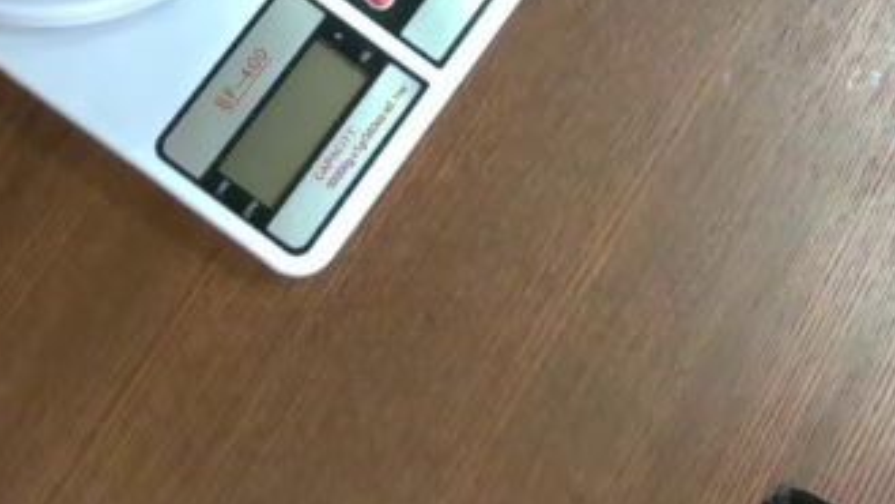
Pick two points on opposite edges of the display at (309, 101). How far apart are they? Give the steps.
Actual span ≈ 5.2 cm
Edge pixels: (246, 187), (345, 55)
Apparent span = √((345 − 246)² + (187 − 55)²) = 165 px
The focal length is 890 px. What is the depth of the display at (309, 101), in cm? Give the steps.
Depth = focal length × actual span / apparent span = 890 × 5.2 / 165 = 28.0 cm
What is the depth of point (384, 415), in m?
0.27
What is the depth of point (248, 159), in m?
0.27
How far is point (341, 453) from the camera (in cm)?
27.1
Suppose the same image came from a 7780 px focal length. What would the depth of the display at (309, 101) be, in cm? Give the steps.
Depth = focal length × actual span / apparent span = 7780 × 5.2 / 165 = 245.2 cm
